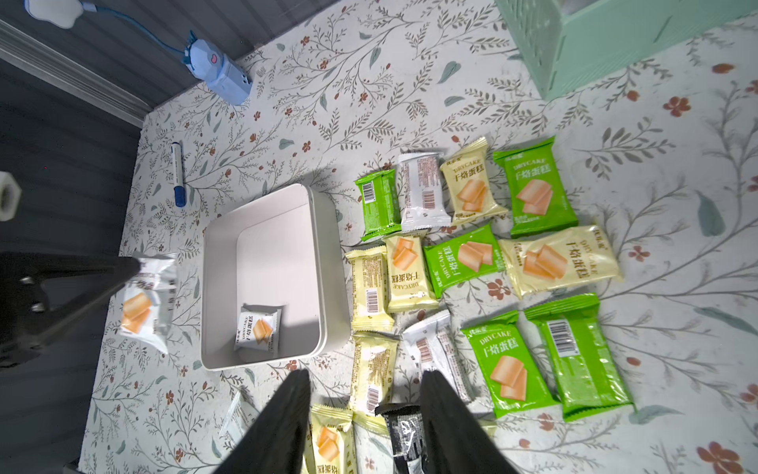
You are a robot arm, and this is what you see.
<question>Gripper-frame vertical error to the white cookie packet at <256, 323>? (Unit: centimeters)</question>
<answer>Down 17.4 centimeters</answer>
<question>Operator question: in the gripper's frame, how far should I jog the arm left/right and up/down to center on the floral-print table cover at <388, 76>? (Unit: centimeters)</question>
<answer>Right 2.6 centimeters and up 10.4 centimeters</answer>
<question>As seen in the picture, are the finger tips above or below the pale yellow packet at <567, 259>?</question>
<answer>Below</answer>
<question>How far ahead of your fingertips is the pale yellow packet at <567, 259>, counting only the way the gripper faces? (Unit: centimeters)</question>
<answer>13.6 centimeters</answer>
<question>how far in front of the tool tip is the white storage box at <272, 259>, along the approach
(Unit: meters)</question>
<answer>0.268 meters</answer>
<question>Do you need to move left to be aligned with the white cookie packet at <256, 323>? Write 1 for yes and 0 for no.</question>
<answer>1</answer>
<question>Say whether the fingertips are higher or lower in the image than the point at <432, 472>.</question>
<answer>Higher</answer>
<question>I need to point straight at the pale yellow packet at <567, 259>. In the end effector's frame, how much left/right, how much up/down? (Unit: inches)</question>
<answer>Right 6.8 inches and down 1.4 inches</answer>
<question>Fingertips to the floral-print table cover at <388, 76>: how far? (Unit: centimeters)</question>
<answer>38.1 centimeters</answer>
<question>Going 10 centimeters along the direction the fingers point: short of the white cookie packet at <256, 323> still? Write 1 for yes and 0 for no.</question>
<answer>1</answer>
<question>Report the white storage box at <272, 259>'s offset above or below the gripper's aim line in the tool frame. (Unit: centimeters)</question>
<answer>Down 11.9 centimeters</answer>
